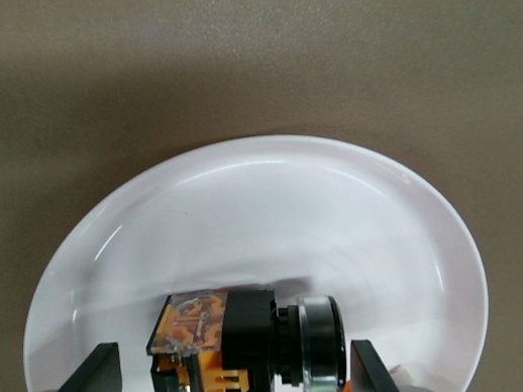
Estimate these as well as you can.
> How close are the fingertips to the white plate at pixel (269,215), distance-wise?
Approximately 5.9 cm.
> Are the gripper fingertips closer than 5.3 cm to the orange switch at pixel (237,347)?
Yes.
